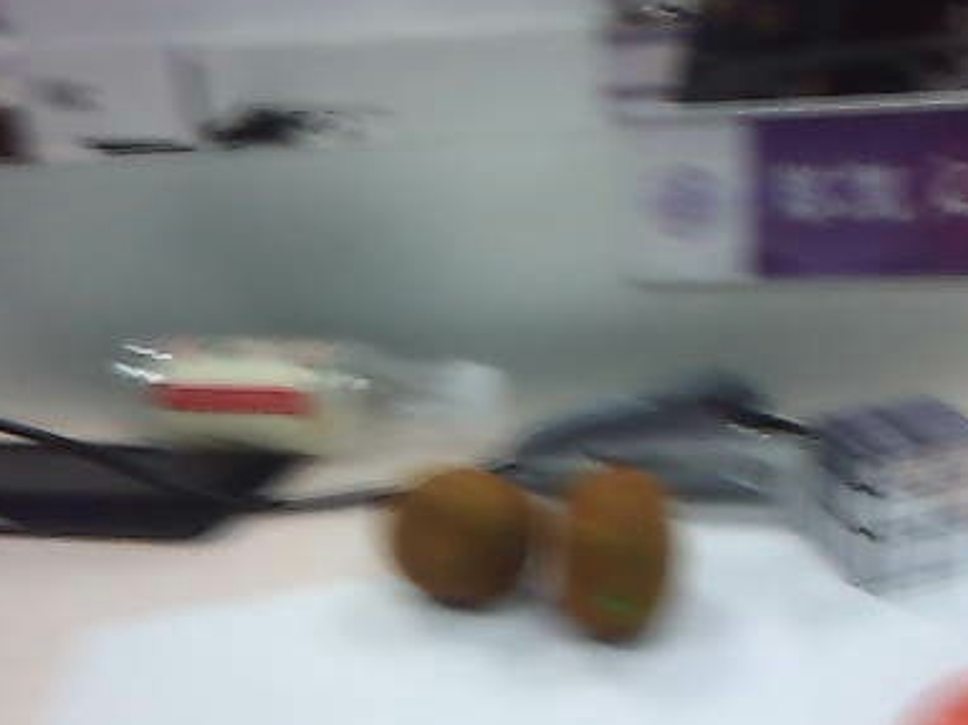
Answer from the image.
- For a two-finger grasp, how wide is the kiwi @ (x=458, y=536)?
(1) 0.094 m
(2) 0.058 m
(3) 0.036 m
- (2)
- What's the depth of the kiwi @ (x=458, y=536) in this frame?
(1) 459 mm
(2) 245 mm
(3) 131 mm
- (1)
